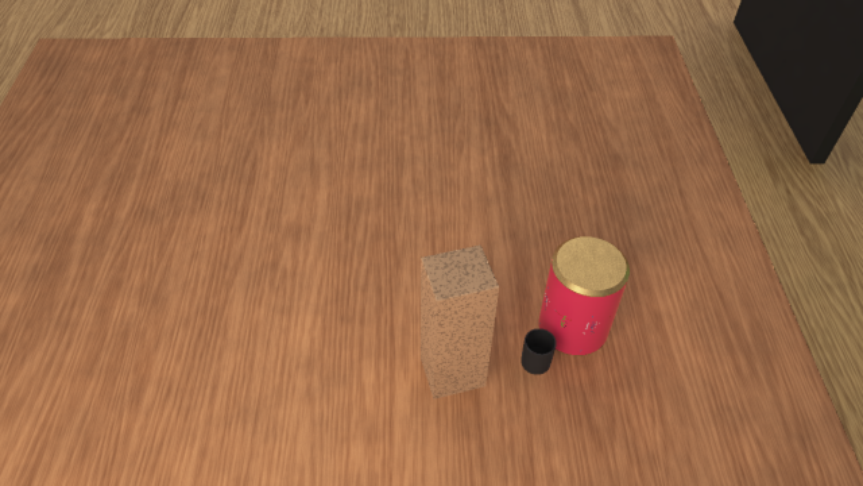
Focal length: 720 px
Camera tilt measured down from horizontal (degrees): 49°
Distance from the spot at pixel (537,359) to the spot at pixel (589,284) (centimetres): 9.7 cm
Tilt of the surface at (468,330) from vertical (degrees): 0°
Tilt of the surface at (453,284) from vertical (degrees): 90°
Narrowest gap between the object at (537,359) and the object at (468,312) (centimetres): 4.3 cm
